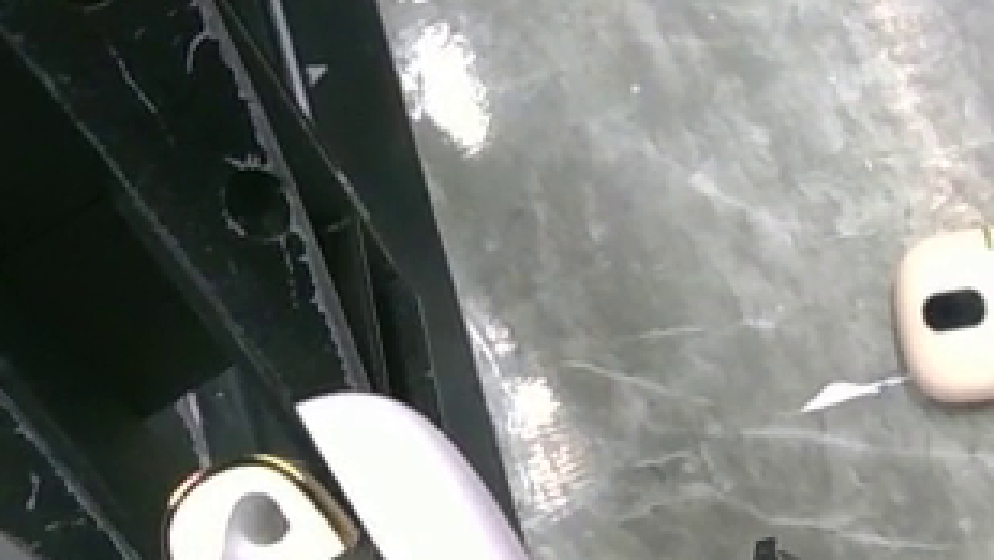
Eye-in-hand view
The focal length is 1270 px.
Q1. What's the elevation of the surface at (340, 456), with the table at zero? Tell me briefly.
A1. The surface at (340, 456) is 273 mm above the table.

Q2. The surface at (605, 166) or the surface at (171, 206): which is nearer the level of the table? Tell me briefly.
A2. The one that's lower is the surface at (605, 166).

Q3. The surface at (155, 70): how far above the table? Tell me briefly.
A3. The surface at (155, 70) is 292 mm above the table.

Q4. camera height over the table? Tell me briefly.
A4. The lens's height over the table is 418 mm.

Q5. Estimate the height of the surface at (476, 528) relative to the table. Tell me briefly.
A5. The surface at (476, 528) is 275 mm above the table.

